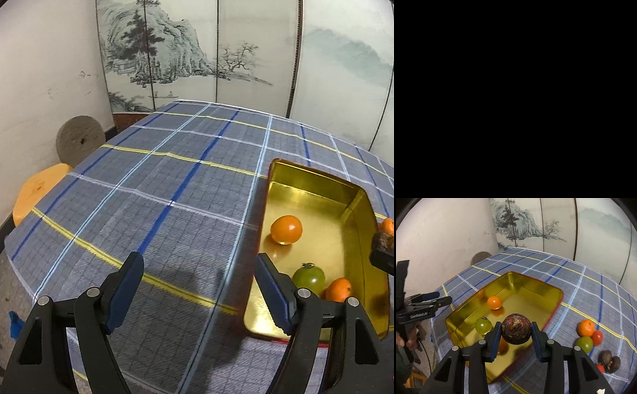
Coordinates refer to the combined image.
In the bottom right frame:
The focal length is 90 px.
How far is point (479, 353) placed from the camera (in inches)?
2.38

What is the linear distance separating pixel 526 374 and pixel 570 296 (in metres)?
0.230

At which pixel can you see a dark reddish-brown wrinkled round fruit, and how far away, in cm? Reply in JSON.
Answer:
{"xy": [516, 328], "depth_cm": 10.2}

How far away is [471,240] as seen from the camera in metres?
1.241

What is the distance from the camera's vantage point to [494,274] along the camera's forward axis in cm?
37.0

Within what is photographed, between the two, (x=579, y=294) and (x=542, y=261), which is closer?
(x=579, y=294)

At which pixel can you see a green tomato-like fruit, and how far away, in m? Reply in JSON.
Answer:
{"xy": [483, 326], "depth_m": 0.174}

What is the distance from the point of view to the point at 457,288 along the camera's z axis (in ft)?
1.135

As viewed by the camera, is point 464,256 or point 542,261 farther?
point 464,256

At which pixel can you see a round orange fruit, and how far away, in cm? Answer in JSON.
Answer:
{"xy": [494, 302], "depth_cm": 21.8}

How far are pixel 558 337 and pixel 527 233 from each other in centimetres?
129.4

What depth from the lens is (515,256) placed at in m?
0.509

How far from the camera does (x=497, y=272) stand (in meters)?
0.381

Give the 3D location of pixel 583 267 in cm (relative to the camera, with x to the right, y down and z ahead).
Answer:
(34.8, -16.8, 35.8)

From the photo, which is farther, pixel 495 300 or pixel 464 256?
pixel 464 256

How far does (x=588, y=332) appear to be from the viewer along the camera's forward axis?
13.4 centimetres

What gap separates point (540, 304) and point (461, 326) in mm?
217

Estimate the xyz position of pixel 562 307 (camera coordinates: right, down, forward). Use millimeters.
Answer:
(119, 18, 216)

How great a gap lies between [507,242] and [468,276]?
51.43 inches

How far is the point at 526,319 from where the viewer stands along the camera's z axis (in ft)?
0.369

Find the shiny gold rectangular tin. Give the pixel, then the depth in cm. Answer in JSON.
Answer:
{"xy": [536, 287], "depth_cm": 24.5}
